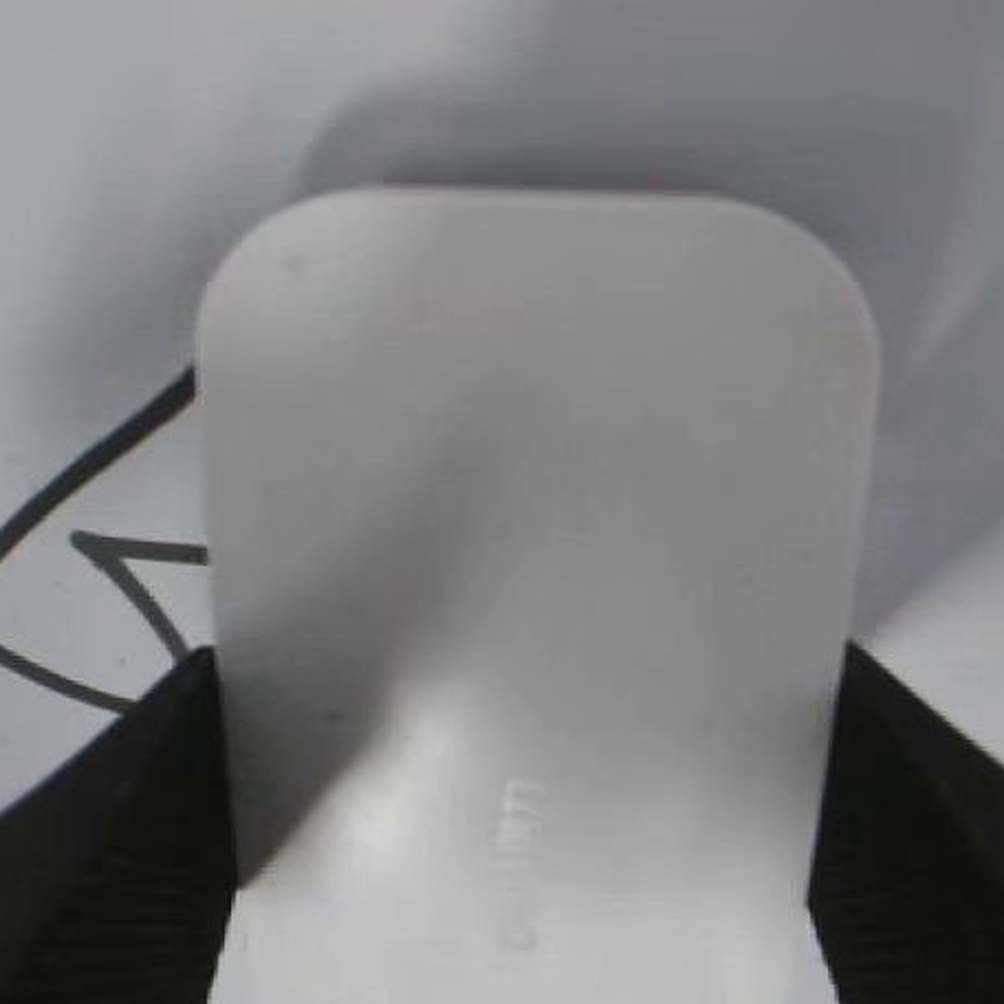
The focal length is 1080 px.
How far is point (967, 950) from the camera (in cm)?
7.7
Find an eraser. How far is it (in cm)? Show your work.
Position in the image: (525, 553)
Edge pixels: (216, 621), (846, 621)
Size in pixels = 846 - 216 = 630 px
Real size ≈ 6.1 cm
Depth = focal length * real size / size in pixels = 1080 * 6.1 / 630 = 10.5 cm
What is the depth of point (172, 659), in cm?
15.6
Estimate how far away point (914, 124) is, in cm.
12.6
